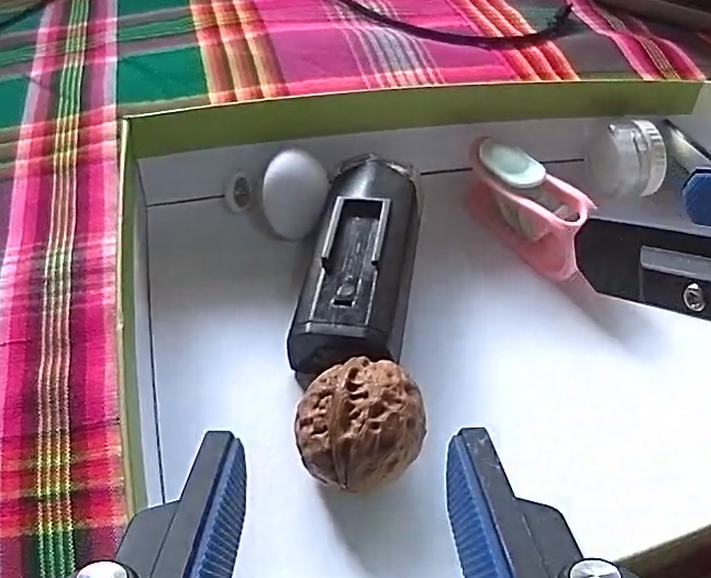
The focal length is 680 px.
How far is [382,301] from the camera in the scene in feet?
0.531

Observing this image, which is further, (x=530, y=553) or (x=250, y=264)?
(x=250, y=264)

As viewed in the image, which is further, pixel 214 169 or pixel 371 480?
pixel 214 169

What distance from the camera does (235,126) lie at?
19.0 cm

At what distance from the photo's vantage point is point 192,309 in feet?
0.589

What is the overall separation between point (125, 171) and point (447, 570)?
0.125m

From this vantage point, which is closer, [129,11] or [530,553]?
[530,553]

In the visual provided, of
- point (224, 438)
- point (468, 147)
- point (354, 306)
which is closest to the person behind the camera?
point (224, 438)

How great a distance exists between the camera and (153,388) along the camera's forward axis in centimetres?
16.0

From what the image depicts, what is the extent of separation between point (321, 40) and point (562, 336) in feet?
0.533

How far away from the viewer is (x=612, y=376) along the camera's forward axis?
0.575 feet

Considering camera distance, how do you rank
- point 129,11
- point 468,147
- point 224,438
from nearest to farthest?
point 224,438, point 468,147, point 129,11

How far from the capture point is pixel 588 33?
0.300 m

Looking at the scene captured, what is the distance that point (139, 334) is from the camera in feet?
0.501

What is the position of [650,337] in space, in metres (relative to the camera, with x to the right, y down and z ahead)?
(0.086, 0.014, 0.184)

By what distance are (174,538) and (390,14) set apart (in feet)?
0.885

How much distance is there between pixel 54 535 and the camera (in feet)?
0.455

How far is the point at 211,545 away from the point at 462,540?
0.040 metres

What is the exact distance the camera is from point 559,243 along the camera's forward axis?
185mm

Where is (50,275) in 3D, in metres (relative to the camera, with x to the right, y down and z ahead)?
(-0.090, -0.004, 0.187)

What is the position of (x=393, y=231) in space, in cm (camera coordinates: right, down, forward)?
(1.0, -1.5, 17.6)

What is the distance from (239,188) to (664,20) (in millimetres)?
265

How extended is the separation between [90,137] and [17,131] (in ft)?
0.108
